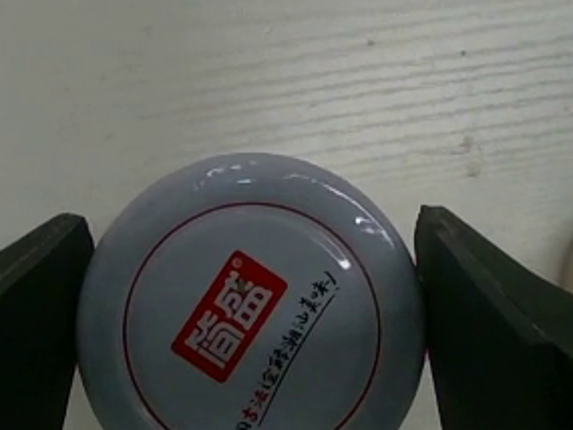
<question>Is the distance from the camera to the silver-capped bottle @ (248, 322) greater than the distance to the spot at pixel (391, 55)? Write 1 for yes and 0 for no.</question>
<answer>0</answer>
